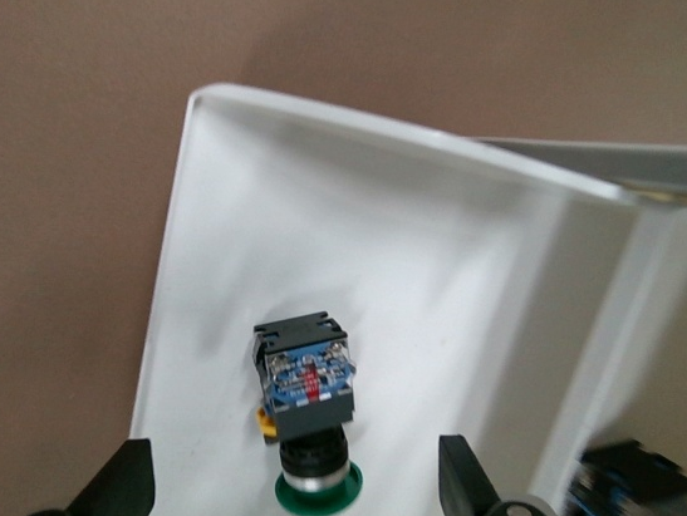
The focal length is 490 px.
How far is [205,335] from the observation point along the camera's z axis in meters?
0.205

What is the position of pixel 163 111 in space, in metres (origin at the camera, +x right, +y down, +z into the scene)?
(-0.090, -0.073, 0.241)

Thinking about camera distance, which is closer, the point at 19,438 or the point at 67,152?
the point at 67,152

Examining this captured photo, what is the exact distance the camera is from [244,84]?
25.0cm

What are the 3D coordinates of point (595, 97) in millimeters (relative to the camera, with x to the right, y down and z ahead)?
(168, -107, 328)

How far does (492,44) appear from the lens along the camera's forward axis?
0.292 m

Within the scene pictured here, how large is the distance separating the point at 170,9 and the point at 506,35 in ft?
0.627

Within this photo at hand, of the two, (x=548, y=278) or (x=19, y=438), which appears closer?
(x=548, y=278)

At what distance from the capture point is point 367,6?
26.1cm

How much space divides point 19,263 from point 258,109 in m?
0.152

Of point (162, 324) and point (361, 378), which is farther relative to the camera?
point (361, 378)

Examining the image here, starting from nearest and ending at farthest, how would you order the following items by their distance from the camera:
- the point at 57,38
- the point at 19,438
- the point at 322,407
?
the point at 322,407
the point at 57,38
the point at 19,438

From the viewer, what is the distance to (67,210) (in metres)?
0.238

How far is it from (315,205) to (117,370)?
156 mm

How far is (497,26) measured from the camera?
0.290 m

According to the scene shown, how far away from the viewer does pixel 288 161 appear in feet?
0.647

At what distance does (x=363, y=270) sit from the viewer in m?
0.221

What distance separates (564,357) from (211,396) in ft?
0.529

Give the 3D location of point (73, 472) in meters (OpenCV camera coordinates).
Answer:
(-0.159, 0.127, 0.276)

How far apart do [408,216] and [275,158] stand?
0.066 metres

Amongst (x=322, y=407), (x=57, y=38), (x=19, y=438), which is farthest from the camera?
(x=19, y=438)

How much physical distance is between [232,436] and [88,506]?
4.49 inches

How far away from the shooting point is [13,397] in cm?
25.3
